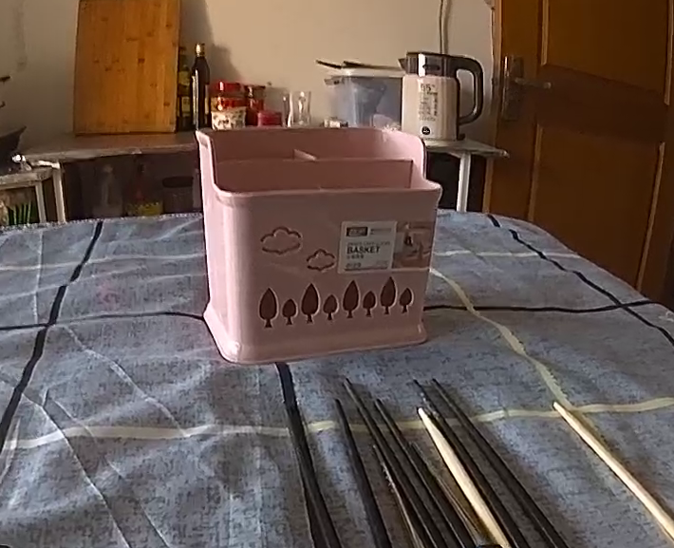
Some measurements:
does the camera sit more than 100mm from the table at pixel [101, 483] Yes.
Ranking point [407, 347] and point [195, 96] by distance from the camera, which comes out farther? Point [195, 96].
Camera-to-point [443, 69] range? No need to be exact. 1389mm.
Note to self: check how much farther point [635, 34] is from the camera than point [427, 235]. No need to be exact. 1154mm.
